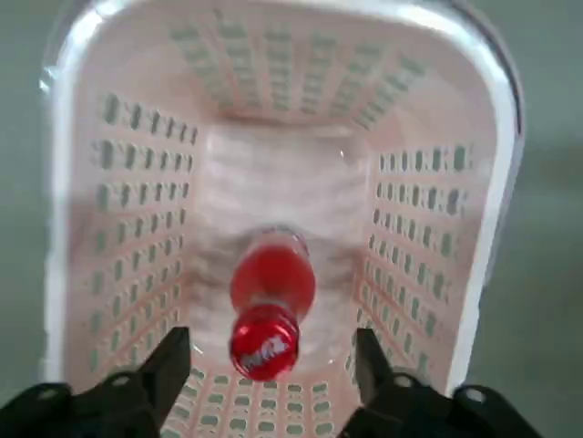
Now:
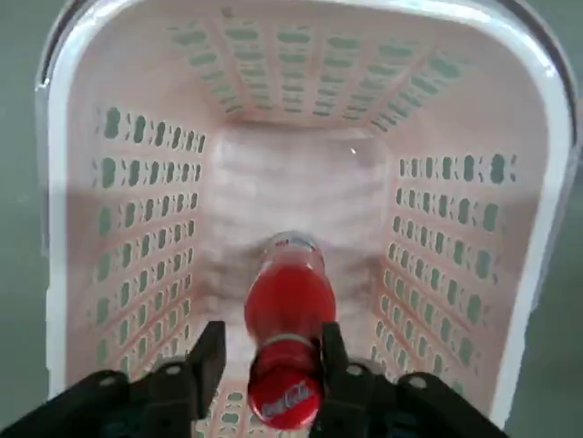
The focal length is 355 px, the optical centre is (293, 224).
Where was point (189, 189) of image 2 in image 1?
[181, 178]
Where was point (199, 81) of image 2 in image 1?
[192, 76]
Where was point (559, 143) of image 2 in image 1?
[506, 134]
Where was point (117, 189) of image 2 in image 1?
[114, 171]
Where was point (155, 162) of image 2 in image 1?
[150, 150]
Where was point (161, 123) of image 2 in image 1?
[156, 113]
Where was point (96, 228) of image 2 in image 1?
[95, 205]
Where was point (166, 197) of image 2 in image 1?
[159, 184]
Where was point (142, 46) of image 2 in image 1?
[142, 41]
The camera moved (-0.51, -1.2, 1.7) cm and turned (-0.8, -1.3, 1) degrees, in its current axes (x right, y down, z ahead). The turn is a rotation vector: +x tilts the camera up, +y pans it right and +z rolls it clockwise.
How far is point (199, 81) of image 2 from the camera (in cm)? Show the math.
Match in image 1: (192, 76)
Lens distortion: small
Corrected for the turn = (192, 76) rotated by (0.8, 1.3, -1) degrees = (197, 73)
Parallax in y = 73 - 81 = -8 px, too small to triangulate
Estimated depth ≈ 19.4 cm
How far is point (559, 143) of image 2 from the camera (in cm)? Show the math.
Match in image 1: (506, 134)
Lens distortion: small
Corrected for the turn = (506, 134) rotated by (0.8, 1.3, -1) degrees = (516, 124)
Parallax in x = 516 - 559 = -43 px
Pixels from centre = 516 - 293 = 223 px
Depth = (focal length × move right - pixels from centre × move ahead) / parallax = (355 × (-0.51) - 223 × 1.7) / (-43) = (-181.05 - 379.1) / (-43) = -560.15 / (-43) = 13.0 cm
